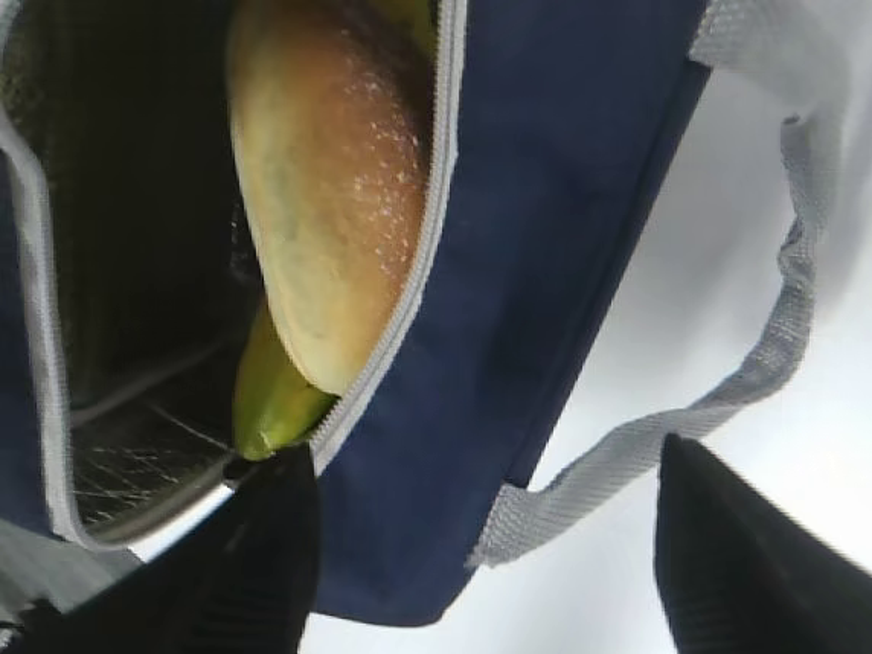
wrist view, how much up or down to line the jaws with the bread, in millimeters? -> 52 mm up
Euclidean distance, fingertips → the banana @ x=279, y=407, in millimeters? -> about 133 mm
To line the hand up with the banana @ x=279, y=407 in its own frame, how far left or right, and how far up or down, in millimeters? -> 63 mm left; 45 mm down
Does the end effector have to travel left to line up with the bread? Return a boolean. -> true
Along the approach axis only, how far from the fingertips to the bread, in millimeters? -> about 99 mm
